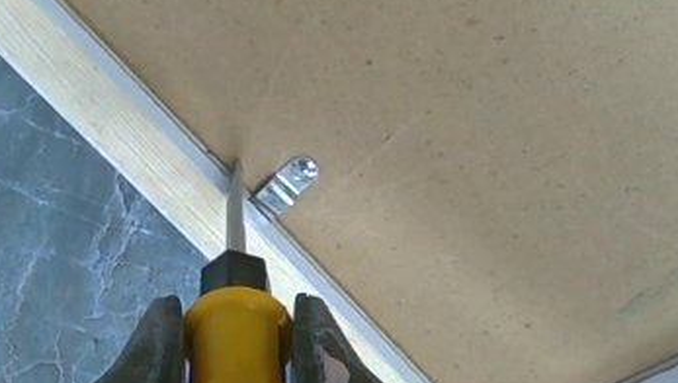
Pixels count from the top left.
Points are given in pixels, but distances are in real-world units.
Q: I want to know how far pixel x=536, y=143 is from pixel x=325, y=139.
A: 4.8 cm.
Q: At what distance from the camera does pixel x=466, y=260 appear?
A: 21.8 cm.
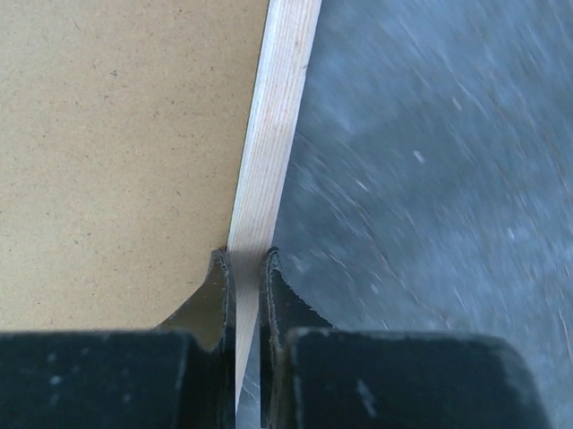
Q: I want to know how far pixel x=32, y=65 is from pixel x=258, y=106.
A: 7.5 cm.
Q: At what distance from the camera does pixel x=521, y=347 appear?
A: 21.5 cm.
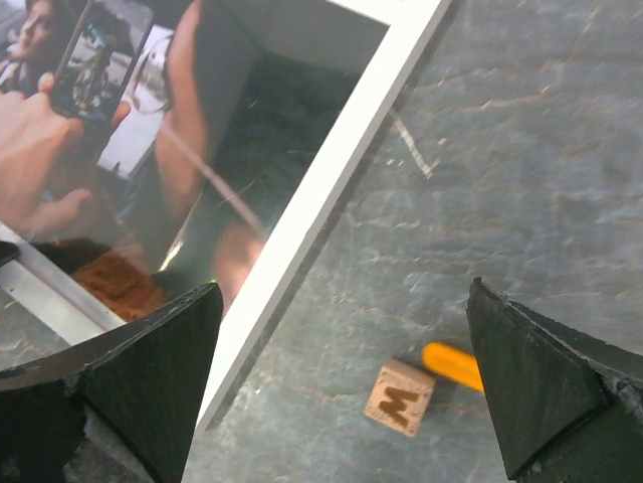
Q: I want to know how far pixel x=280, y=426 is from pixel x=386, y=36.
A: 26.9 cm.
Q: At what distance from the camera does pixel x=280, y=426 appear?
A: 28.5 cm.
